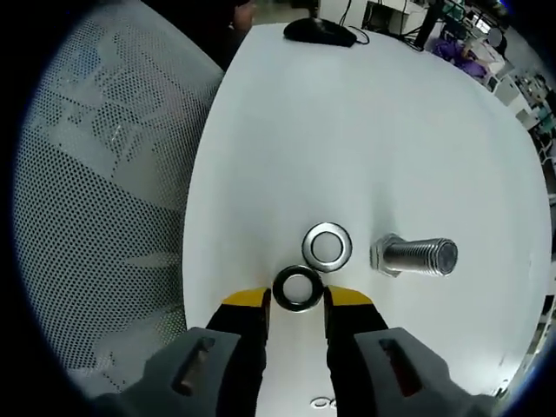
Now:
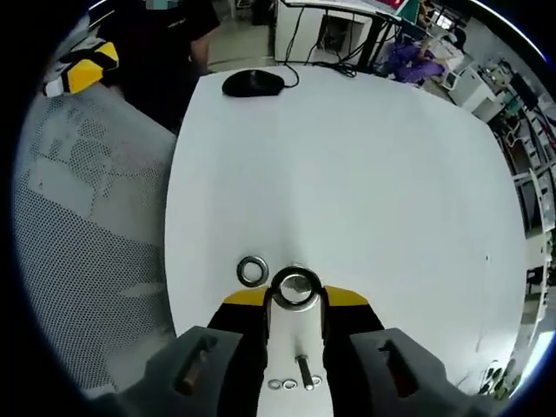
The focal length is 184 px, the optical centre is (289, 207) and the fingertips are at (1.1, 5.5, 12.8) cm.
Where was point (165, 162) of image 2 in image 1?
[206, 98]
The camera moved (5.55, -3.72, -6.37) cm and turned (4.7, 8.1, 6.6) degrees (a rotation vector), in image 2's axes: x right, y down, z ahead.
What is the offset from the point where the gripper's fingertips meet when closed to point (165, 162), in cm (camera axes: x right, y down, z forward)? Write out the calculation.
Match in image 1: (206, 98)
Lens distortion: too large to triangulate
Estimated depth ≈ 23.5 cm
Right of the camera ≈ -19.7 cm
Down from the camera ≈ -7.3 cm
From the fingertips = (right, down, depth) - fingertips = (-19.7, -7.3, 23.5) - (1.1, 5.5, 12.8) = (-20.8, -12.8, 10.7) cm
Between the fingers? no
